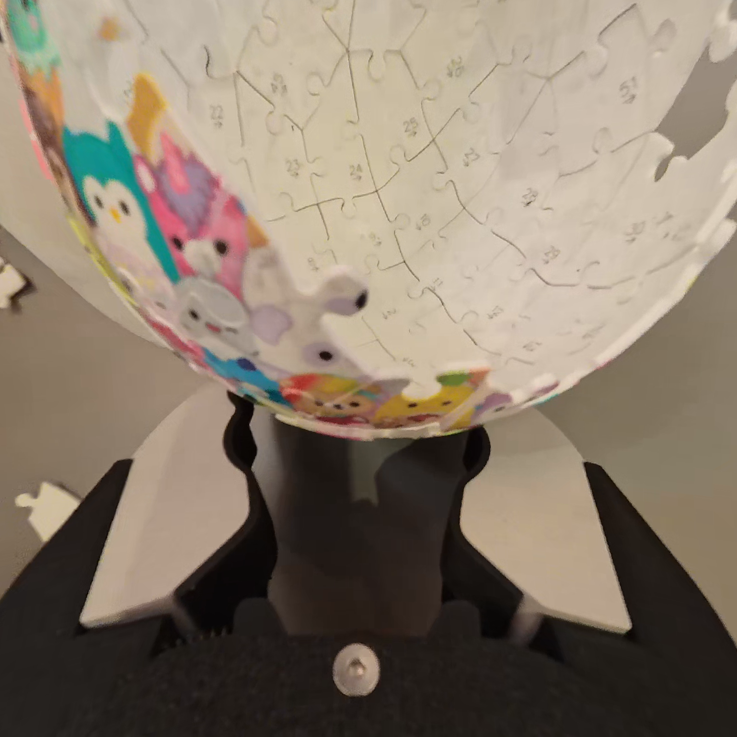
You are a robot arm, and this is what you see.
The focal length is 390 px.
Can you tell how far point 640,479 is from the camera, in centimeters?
~12.8 centimeters

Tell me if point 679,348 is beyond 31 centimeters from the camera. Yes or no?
no

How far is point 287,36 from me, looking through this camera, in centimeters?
~8.7 centimeters

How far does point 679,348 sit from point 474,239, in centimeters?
~9.5 centimeters

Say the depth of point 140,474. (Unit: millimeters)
~79 millimeters

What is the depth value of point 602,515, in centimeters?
~7.4 centimeters

